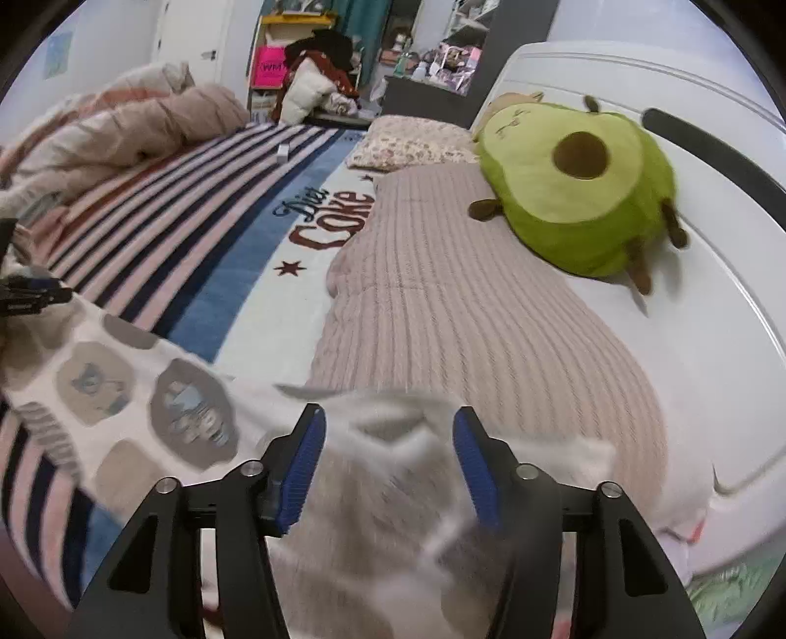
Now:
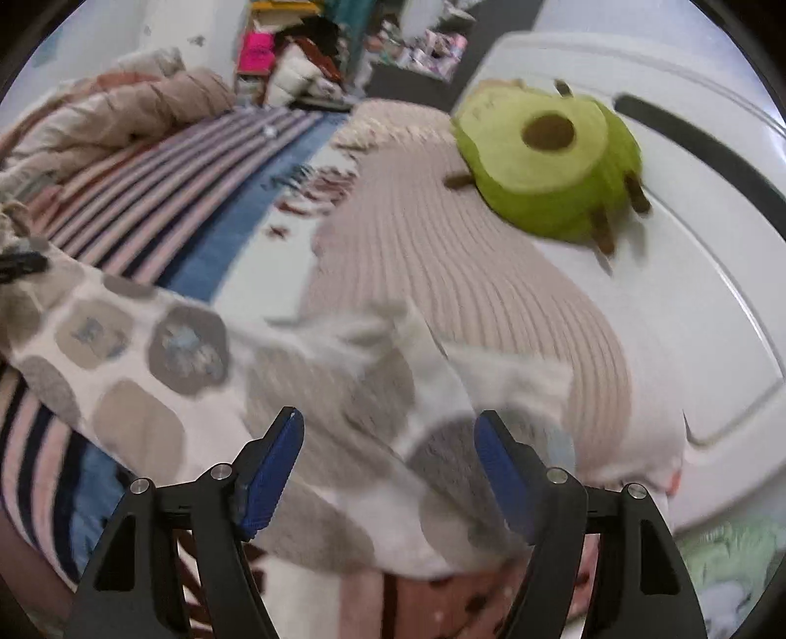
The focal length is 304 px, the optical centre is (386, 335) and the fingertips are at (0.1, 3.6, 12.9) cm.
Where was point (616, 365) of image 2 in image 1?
[653, 420]
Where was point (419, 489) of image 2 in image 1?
[444, 584]
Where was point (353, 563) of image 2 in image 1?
out of view
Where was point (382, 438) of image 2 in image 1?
[410, 536]
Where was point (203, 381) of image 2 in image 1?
[208, 448]
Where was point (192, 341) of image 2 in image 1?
[196, 403]
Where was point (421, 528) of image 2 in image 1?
[442, 614]
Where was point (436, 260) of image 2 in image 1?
[462, 303]
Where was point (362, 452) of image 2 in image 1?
[384, 551]
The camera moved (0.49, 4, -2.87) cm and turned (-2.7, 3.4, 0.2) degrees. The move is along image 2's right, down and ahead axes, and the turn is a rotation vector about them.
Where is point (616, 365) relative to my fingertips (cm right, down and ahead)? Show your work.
In image 1: (653, 420)
Lens distortion: too large to triangulate
Estimated depth ≈ 19.6 cm
Right of the camera ≈ 19.0 cm
Down from the camera ≈ 2.5 cm
From the fingertips = (right, down, depth) − fingertips = (19.0, 2.5, 19.6) − (0.1, 3.6, 12.9) = (18.9, -1.1, 6.7) cm
Would the fingertips close on that exact spot? no
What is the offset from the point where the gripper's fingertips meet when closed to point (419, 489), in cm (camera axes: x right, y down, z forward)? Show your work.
In image 1: (444, 584)
Lens distortion: too large to triangulate
Estimated depth ≈ 17.8 cm
Right of the camera ≈ 2.2 cm
Down from the camera ≈ 10.0 cm
From the fingertips = (right, down, depth) − fingertips = (2.2, 10.0, 17.8) − (0.1, 3.6, 12.9) = (2.1, 6.4, 4.9) cm
Would the fingertips close on that exact spot? no
